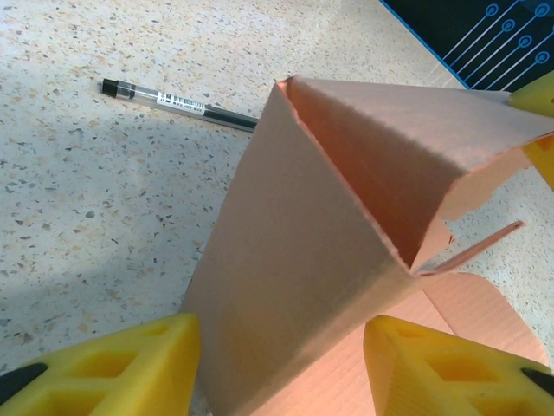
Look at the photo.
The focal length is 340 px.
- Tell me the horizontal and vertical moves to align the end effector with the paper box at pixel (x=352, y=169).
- Right: 0.012m, then up: 0.052m.
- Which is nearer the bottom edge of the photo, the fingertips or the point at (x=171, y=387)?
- The point at (x=171, y=387).
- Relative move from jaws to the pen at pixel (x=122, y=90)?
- Left: 0.082m, then up: 0.048m, then forward: 0.110m.
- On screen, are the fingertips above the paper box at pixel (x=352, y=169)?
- No.
